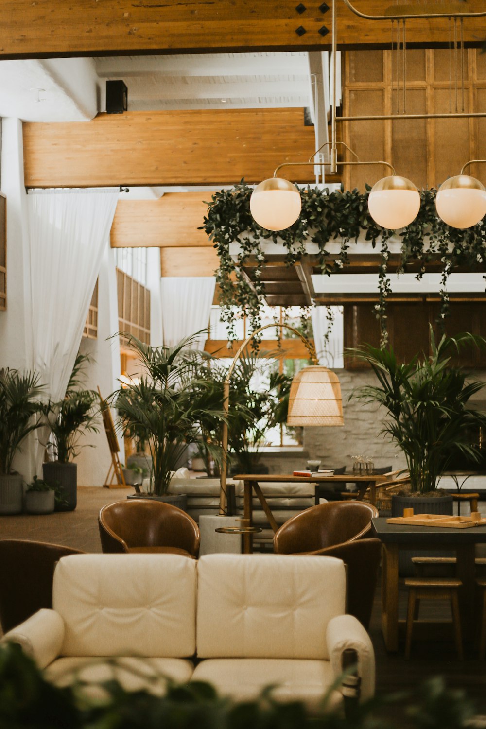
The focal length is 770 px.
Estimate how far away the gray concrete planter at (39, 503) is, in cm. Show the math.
Endpoints: (24, 502), (54, 502)
Physical size ≈ 38.9 cm
Size in pixels = 54 − 24 = 30 px
Distance from the camera = focal length × physical size ÷ size in pixels = 770 × 38.9 ÷ 30 = 998.4 cm
